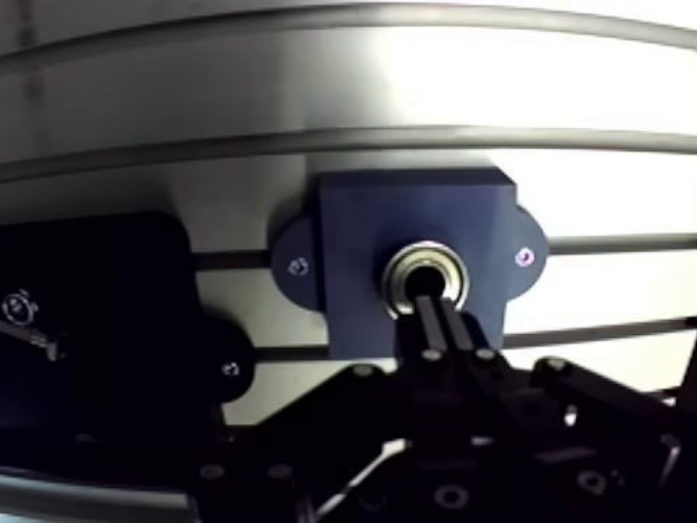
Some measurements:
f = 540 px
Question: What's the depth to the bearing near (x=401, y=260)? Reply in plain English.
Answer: It's 19.8 centimeters away.

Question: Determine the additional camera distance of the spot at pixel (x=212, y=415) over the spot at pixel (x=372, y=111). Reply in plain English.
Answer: Looks like 4.7 centimeters.

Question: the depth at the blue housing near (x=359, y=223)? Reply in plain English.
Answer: Maybe 19.7 centimeters.

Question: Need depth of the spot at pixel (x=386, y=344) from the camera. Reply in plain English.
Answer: Roughly 21.8 centimeters.

